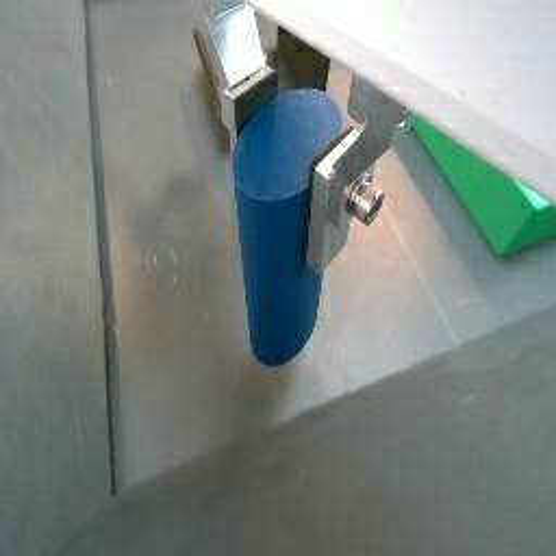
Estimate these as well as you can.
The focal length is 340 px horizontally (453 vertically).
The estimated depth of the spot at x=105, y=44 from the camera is 41.7 centimetres.
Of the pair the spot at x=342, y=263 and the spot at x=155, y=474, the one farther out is the spot at x=342, y=263.
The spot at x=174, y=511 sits 17.3 centimetres from the camera.
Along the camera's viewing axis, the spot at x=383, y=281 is 28.0 centimetres out.
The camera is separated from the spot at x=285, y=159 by 11.9 centimetres.
